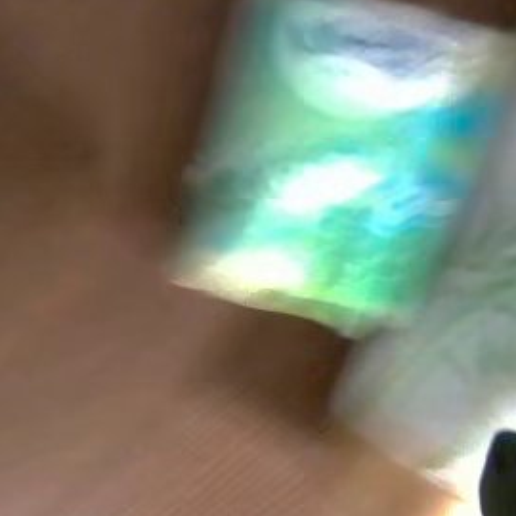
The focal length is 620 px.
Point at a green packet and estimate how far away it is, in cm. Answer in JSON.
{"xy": [362, 81], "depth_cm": 14.2}
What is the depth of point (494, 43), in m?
0.146
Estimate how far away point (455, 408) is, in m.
0.157
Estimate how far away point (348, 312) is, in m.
0.156
